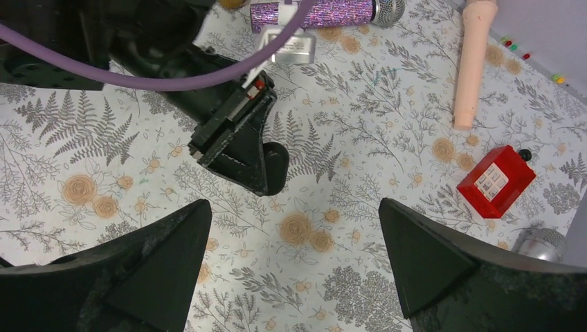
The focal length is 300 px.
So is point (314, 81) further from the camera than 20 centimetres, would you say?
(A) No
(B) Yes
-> B
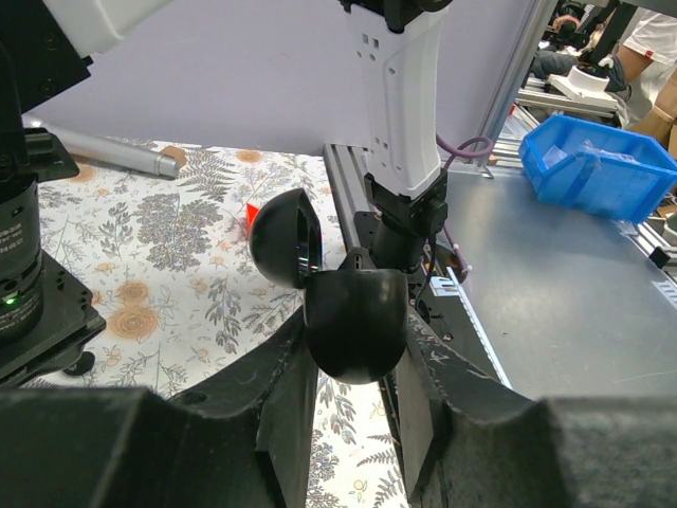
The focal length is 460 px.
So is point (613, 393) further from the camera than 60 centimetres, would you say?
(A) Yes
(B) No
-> B
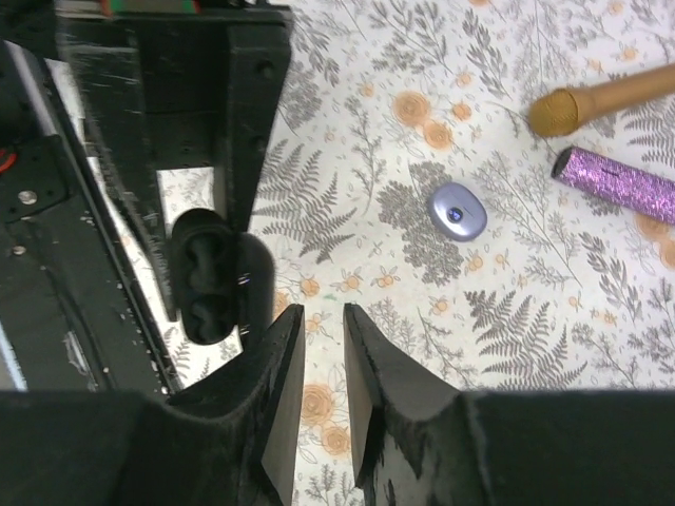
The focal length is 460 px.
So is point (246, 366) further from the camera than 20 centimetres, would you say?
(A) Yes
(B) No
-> B
